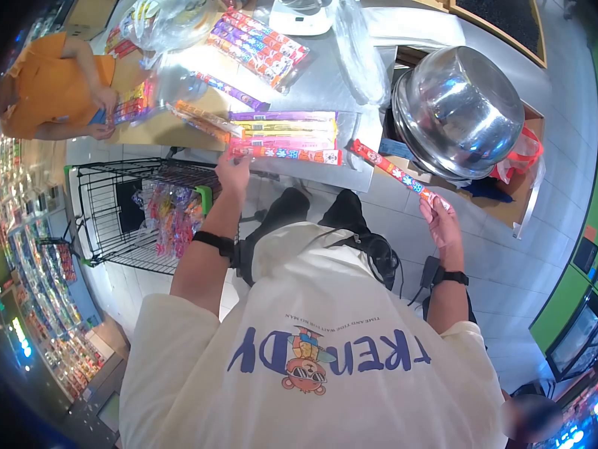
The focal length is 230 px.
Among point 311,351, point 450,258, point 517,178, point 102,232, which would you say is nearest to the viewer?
point 311,351

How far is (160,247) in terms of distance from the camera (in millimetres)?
918

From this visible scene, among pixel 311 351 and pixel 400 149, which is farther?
pixel 400 149

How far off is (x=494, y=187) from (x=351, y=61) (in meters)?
0.70

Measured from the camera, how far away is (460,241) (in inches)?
17.27

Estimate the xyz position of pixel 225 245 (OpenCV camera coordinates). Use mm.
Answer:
(-130, 36, 389)

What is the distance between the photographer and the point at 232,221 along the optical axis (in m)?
0.43

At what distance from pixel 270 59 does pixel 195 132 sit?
1.017 feet

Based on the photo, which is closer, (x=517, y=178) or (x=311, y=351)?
(x=311, y=351)

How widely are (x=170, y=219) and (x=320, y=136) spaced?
697mm

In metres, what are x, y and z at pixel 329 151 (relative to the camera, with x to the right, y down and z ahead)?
(0.068, -0.168, 0.509)

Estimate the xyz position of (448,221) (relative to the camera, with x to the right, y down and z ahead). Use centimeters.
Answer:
(35.0, -0.7, 45.9)

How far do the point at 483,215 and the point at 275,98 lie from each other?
60.44 inches

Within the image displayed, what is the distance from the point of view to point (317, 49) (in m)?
0.45

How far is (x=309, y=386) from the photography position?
0.636 feet

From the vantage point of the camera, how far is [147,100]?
58.7cm

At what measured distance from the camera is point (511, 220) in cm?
50.6

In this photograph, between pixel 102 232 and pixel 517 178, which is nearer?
pixel 517 178

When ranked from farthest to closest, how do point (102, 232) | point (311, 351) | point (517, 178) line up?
point (102, 232)
point (517, 178)
point (311, 351)

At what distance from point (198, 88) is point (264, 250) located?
0.51m

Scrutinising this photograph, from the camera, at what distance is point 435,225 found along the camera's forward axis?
0.50 metres

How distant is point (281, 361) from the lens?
0.706ft

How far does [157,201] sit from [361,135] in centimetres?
86.9
